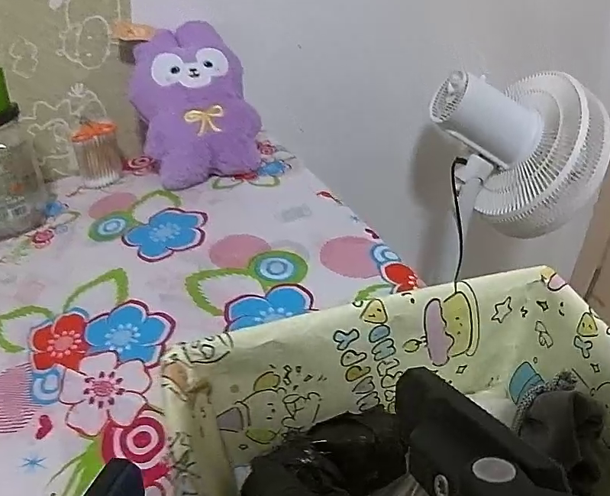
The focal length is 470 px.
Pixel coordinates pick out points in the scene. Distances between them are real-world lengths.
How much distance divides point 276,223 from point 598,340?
12.32 inches

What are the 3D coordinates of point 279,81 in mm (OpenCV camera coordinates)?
(-36, -245, 659)

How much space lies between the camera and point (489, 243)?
1033mm

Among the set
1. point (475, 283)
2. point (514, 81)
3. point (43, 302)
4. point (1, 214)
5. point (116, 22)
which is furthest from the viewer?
point (514, 81)

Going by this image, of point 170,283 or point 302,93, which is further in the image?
point 302,93

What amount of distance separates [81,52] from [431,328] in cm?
55.0

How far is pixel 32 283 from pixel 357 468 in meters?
0.345

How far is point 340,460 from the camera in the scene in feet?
0.610

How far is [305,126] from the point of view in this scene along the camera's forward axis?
2.333 feet

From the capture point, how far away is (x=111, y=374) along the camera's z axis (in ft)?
0.955

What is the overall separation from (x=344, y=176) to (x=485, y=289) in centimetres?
59.6

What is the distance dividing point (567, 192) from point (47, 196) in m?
0.663

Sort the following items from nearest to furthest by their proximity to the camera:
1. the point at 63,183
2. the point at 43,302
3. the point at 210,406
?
the point at 210,406 < the point at 43,302 < the point at 63,183

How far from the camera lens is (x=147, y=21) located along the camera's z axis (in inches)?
21.19

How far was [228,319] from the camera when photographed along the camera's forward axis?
1.098 ft

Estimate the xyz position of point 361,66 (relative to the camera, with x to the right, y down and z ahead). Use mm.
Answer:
(86, -287, 694)

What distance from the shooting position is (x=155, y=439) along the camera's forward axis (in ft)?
0.815

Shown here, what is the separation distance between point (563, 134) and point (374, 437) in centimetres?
57.9

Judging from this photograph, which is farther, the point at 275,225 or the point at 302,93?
the point at 302,93

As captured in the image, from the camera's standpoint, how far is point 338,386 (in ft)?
0.670

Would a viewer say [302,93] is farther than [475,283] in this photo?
Yes

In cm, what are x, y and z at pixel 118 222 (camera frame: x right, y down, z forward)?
(-19.2, -3.1, 46.2)

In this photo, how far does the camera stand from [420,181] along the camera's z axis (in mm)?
860
